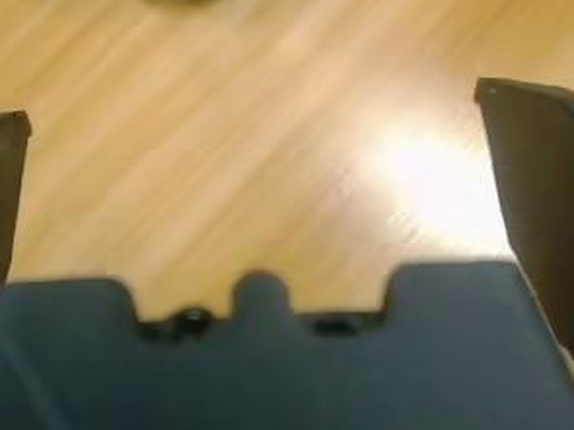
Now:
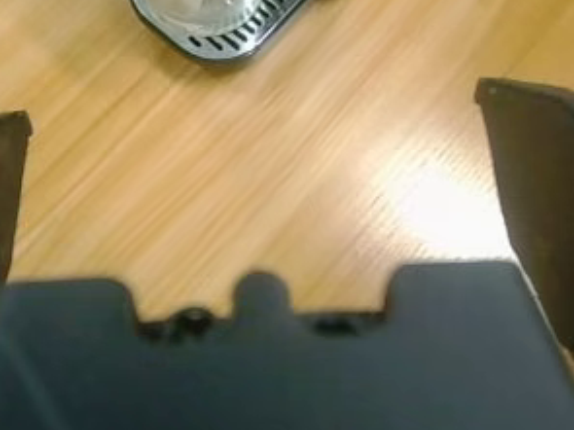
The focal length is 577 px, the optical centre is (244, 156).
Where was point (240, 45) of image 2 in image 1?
out of view
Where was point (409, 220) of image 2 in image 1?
[396, 158]
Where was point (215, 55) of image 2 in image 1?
out of view
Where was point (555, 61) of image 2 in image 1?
out of view
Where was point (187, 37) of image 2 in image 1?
out of view
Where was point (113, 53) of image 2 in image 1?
out of view
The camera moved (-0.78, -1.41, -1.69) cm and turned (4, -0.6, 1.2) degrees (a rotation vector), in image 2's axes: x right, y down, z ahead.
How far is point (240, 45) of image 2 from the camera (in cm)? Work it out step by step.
In image 1: out of view, so can't triangulate
Depth ≈ 29.4 cm
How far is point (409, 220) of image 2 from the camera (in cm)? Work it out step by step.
In image 1: (396, 158)
Lens distortion: small
Without the rotation = (396, 158) rotated by (-4, 0.6, -1.2) degrees = (403, 195)
Parallax in y = 195 - 220 = -25 px
Pixels from centre = 195 - 156 = 39 px
Depth = (focal length × move down - pixels from centre × move ahead) / parallax = (577 × (-1.41) - 39 × (-1.69)) / (-25) = (-813.57 - (-65.91)) / (-25) = -747.66 / (-25) = 29.9 cm
